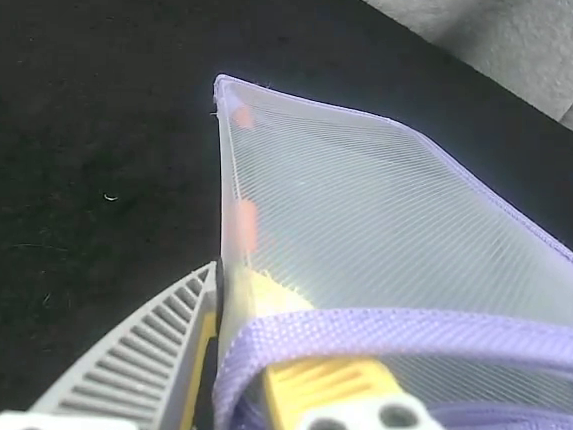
Prompt: Camera-to-spot at pixel (65, 197) range? In mm, please.
Response: 225

Prompt: Tell me how far into the scene the spot at pixel (87, 73) sits, measured from the camera. In mm, please.
Response: 262

Prompt: Let me know the depth of the spot at pixel (313, 96). In mm, please.
Response: 299

